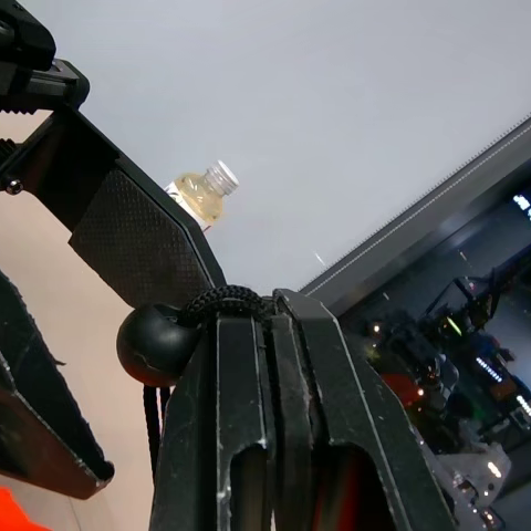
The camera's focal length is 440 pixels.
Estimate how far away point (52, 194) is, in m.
0.130
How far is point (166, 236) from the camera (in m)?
0.111
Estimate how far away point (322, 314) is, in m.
0.079
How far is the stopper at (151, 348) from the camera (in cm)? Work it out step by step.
Real span ≈ 1.5 cm
Edges: (135, 379), (174, 307)
Span in the image = √((174 − 135)² + (379 − 307)²) = 82 px
Depth = focal length × real span / span in the image = 440 × 1.5 / 82 = 8.0 cm
